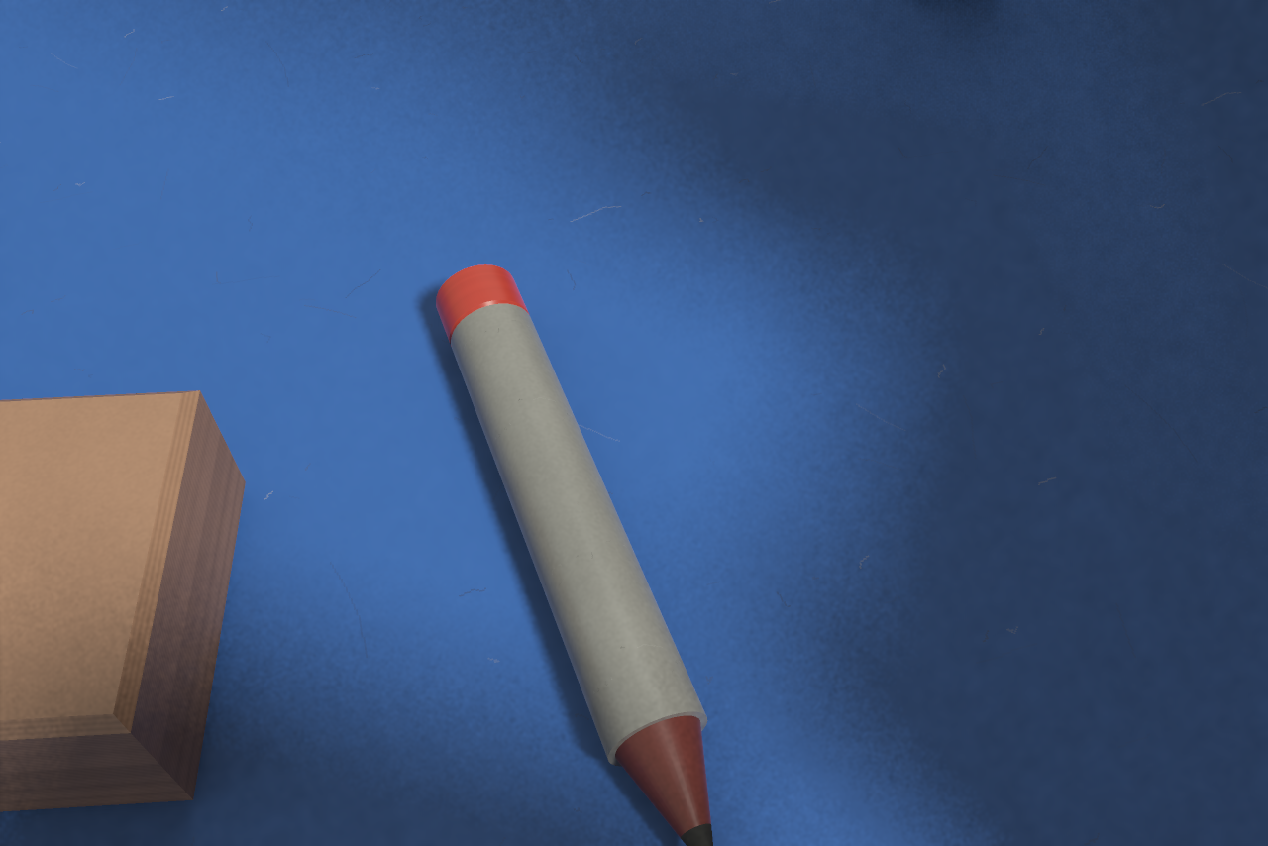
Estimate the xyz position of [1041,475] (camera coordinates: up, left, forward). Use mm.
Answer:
(-10, -75, 214)

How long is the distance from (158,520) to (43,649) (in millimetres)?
23

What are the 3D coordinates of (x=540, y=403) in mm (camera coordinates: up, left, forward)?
(3, 16, 204)

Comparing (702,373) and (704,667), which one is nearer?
(704,667)

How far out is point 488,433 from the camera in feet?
0.677

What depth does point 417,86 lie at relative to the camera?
0.281m

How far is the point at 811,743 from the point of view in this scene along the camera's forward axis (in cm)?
18.4

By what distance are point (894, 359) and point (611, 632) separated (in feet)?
0.290

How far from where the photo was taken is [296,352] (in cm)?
23.2

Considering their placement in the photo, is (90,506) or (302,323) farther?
(302,323)

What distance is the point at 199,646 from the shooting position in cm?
18.3

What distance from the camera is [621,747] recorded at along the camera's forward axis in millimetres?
172

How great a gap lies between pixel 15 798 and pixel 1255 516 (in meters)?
0.210

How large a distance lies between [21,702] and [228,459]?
0.057 m

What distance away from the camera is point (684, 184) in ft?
0.854

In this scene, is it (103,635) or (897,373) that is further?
(897,373)

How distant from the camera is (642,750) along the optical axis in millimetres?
170
